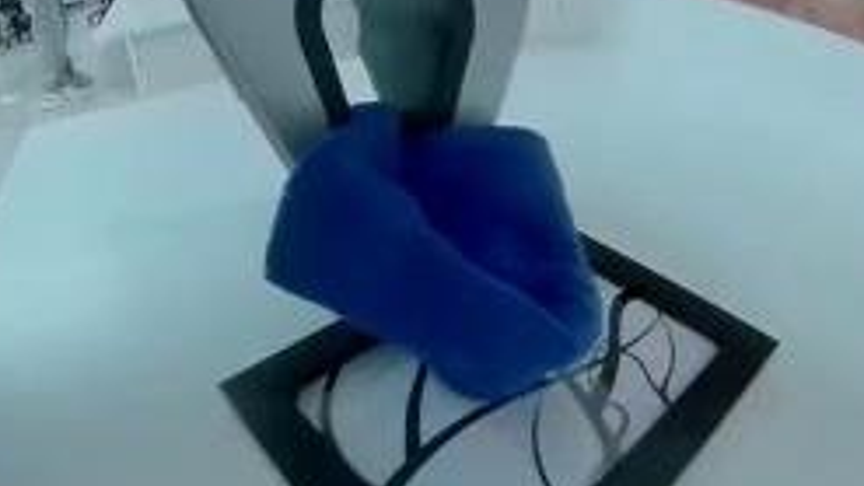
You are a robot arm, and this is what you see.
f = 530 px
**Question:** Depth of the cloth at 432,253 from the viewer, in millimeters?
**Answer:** Approx. 117 millimeters

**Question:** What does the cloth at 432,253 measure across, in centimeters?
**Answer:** Approx. 8.5 centimeters

